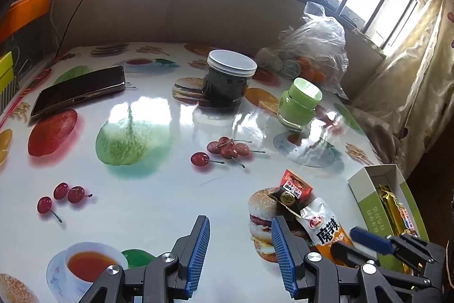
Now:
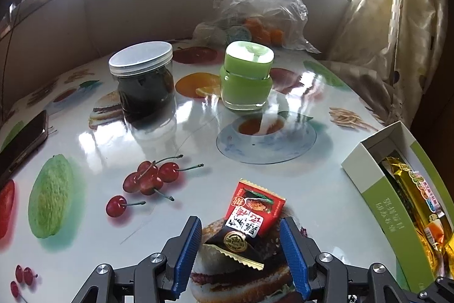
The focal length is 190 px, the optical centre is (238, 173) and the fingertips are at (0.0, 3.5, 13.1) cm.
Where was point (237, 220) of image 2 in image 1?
[289, 187]
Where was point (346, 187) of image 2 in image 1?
[349, 196]
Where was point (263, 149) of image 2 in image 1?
[301, 156]
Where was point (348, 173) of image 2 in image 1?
[351, 187]
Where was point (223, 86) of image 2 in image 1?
[282, 105]
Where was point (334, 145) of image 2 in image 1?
[345, 168]
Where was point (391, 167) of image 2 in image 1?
[381, 192]
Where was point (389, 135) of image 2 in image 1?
[385, 174]
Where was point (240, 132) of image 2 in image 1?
[288, 140]
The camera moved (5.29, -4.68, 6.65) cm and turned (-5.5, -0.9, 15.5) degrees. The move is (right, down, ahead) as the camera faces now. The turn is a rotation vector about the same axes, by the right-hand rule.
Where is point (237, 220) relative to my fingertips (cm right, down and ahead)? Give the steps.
Match in image 1: (289, 187)
Lens distortion: small
With the camera's turn undone = (289, 187) rotated by (5.5, 0.9, -15.5) degrees = (292, 154)
Parallax in y = 154 − 220 = -66 px
Pixels from centre = 154 − 173 = -19 px
Depth = (focal length × move down − pixels from centre × move ahead) ÷ parallax = (190 × (-4.68) − (-19) × 6.65) ÷ (-66) = (-889.2 − (-126.35)) ÷ (-66) = -762.85 ÷ (-66) = 11.6 cm
Right of the camera = (x − centre x) × depth ÷ focal length = (237 − 238) × 11.6 ÷ 190 = -0.1 cm
Down from the camera = (y − centre y) × depth ÷ focal length = (220 − 173) × 11.6 ÷ 190 = 2.9 cm
Offset = (right, down, depth) − fingertips = (-0.1, 2.9, 11.6) − (0.0, 3.5, 13.1) = (-0.1, -0.6, -1.5) cm
Between the fingers? yes
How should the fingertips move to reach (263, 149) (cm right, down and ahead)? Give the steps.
Match in image 1: (301, 156)
Lens distortion: too large to triangulate
Depth by eye ≈ 17.1 cm
Right of the camera = (x − centre x) × depth ÷ focal length = (263 − 238) × 17.1 ÷ 190 = 2.3 cm
Down from the camera = (y − centre y) × depth ÷ focal length = (149 − 173) × 17.1 ÷ 190 = -2.2 cm
Offset = (right, down, depth) − fingertips = (2.3, -2.2, 17.1) − (0.0, 3.5, 13.1) = (2.3, -5.7, 4.0) cm
Between the fingers? no
